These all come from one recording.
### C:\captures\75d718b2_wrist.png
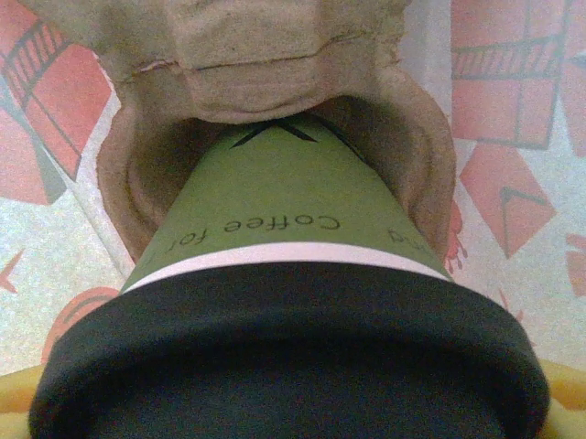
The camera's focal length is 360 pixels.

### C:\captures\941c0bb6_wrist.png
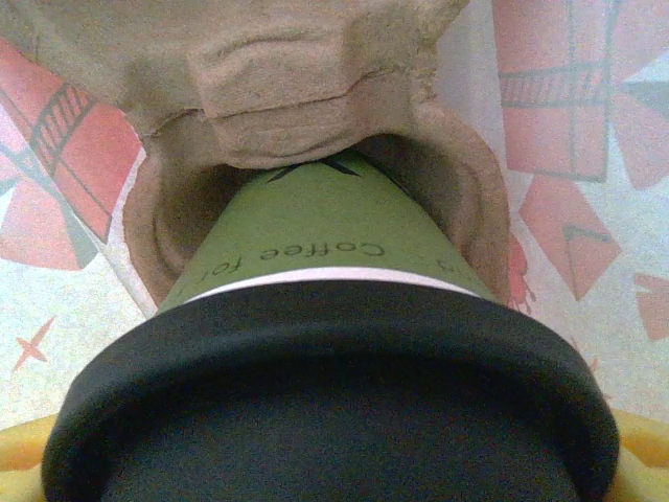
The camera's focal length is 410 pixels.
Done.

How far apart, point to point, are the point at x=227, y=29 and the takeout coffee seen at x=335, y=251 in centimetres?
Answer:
6.4
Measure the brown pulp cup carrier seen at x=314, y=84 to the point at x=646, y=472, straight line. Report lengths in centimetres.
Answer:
9.9
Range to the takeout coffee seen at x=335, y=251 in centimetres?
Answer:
6.5
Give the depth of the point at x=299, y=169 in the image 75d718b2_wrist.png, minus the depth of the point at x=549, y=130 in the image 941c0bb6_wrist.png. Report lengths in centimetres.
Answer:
-5.9
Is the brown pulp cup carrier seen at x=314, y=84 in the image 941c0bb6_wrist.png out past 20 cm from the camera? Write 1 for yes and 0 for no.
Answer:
0
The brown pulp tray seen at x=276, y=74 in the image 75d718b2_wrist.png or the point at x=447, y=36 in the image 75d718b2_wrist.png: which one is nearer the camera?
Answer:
brown pulp tray seen at x=276, y=74 in the image 75d718b2_wrist.png
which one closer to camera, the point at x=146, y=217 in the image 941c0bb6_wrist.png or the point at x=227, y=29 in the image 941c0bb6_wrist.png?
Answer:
point at x=227, y=29 in the image 941c0bb6_wrist.png
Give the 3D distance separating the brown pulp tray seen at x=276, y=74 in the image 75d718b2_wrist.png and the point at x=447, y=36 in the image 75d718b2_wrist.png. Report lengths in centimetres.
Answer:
6.4
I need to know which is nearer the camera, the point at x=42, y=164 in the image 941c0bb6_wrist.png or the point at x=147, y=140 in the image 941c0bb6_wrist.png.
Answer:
point at x=147, y=140 in the image 941c0bb6_wrist.png
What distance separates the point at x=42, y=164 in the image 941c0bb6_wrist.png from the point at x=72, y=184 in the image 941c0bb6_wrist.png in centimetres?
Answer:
1.1
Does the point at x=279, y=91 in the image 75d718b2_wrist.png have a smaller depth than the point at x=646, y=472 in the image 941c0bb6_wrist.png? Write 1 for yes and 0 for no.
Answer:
0
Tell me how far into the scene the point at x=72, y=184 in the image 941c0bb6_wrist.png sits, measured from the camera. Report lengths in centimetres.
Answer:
15.1
